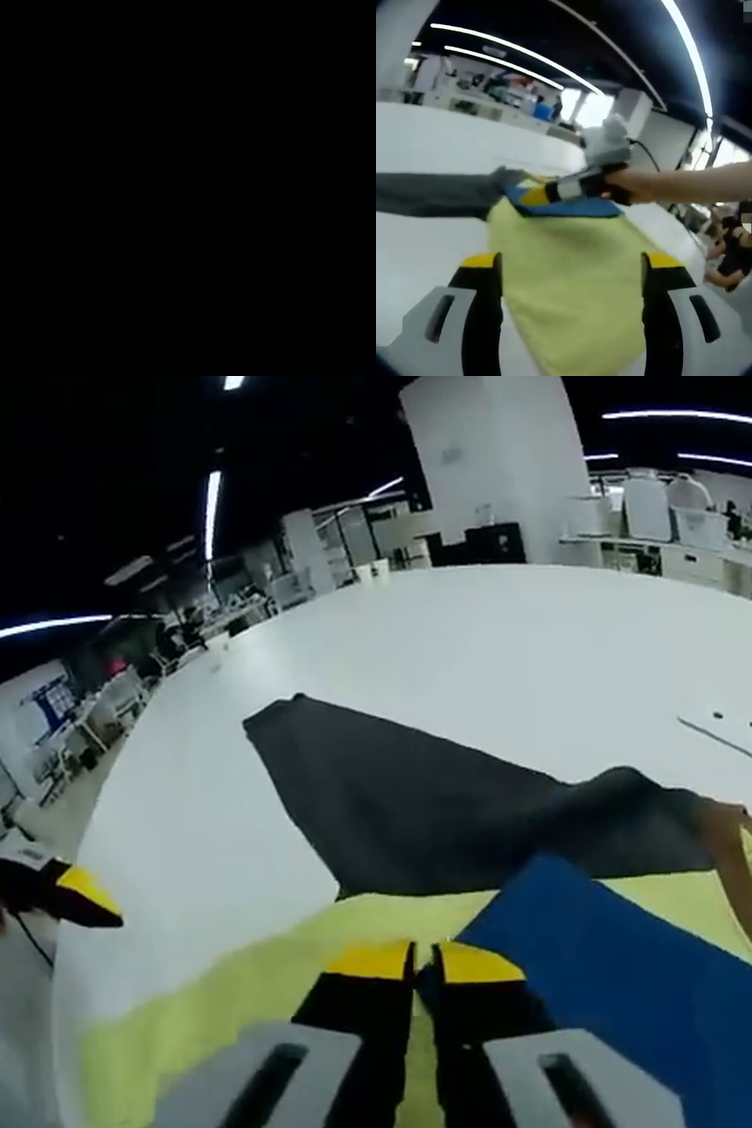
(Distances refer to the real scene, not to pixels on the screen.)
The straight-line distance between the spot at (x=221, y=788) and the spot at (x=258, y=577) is 5.717 m.
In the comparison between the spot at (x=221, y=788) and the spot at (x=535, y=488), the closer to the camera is the spot at (x=221, y=788).
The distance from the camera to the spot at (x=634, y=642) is 0.312 m.
